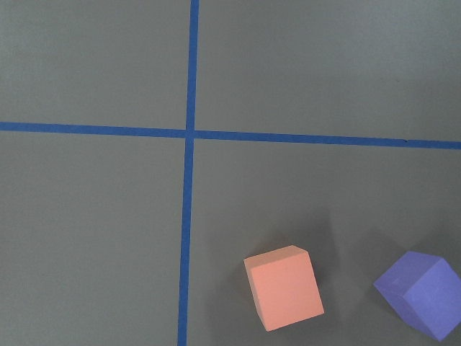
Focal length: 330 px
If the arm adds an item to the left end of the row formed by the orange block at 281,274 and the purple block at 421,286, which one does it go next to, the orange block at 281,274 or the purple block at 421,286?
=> The orange block
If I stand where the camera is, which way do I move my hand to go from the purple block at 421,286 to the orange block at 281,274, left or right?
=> Left
